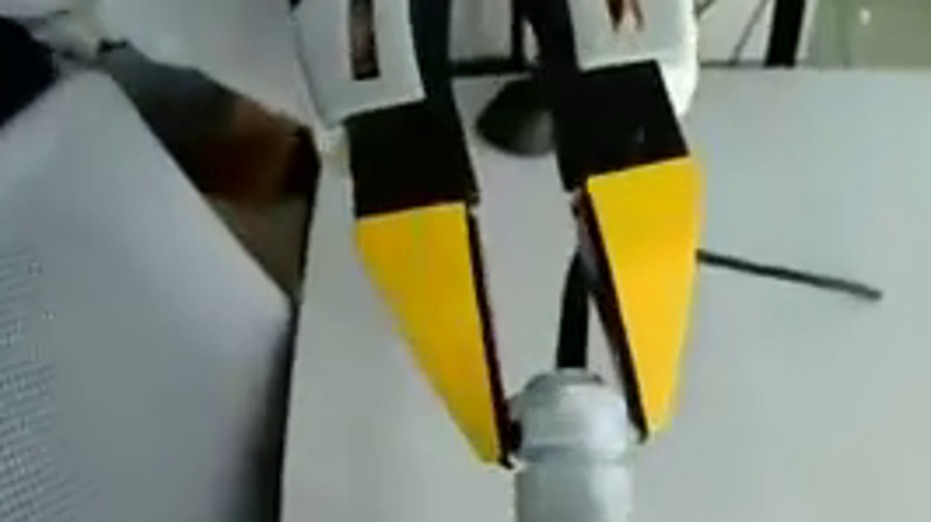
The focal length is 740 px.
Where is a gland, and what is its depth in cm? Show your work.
Position in the image: (572, 415)
Edges: (512, 464), (631, 464)
Size in the image = 631 - 512 = 119 px
Physical size: about 2.0 cm
Depth = focal length * physical size / size in the image = 740 * 2.0 / 119 = 12.4 cm
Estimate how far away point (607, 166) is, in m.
0.138
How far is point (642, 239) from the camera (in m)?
0.136
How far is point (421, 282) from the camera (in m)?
0.136
